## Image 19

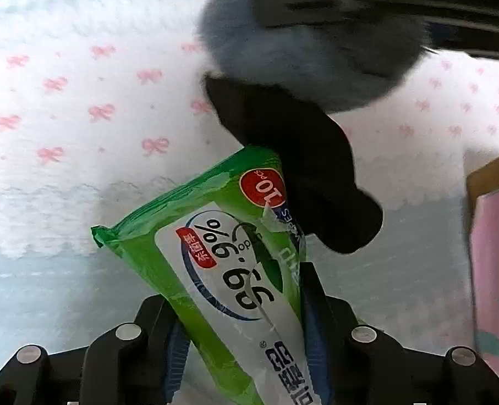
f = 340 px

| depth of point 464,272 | 20.0 cm |
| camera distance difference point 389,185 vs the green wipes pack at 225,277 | 11.0 cm |
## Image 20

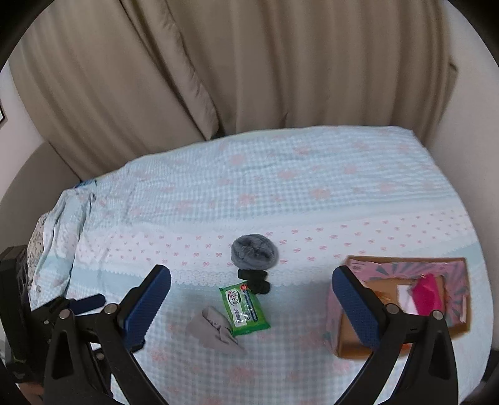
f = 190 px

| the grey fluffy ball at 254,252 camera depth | 35.4 cm |
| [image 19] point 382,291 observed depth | 18.1 cm |
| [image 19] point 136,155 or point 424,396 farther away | point 136,155 |
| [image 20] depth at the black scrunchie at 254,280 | 35.7 cm |
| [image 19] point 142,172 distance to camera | 17.4 cm |
